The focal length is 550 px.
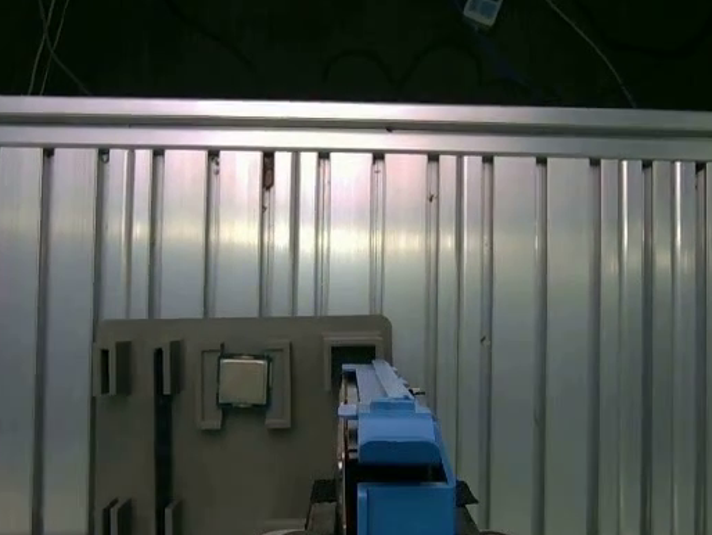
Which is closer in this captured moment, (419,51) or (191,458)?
(191,458)

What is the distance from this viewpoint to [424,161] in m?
0.404

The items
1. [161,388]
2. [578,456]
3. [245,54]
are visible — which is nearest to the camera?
[161,388]

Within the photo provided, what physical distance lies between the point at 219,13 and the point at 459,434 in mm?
1167

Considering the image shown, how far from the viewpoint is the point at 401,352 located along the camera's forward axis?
0.391m

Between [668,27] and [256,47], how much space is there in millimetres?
940

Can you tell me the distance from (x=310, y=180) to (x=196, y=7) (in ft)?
3.443

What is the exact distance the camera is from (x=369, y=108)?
0.404m

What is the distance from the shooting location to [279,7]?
125.1 centimetres

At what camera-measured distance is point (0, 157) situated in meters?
0.396

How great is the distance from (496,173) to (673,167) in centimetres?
13.4

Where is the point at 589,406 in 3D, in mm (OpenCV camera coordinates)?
(169, 101, 393)

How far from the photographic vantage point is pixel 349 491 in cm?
11.7

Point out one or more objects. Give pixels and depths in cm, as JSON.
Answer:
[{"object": "holder", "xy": [144, 426], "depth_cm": 37.6}, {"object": "worktop", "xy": [604, 370], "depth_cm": 39.6}, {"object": "disk", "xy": [402, 509], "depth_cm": 11.2}]

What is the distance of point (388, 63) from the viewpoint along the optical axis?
4.088 ft

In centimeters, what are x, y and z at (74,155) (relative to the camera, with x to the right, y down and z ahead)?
(-20.4, -8.1, 39.7)

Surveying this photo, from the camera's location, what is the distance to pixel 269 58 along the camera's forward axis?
124.3 centimetres

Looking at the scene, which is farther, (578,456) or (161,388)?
(578,456)
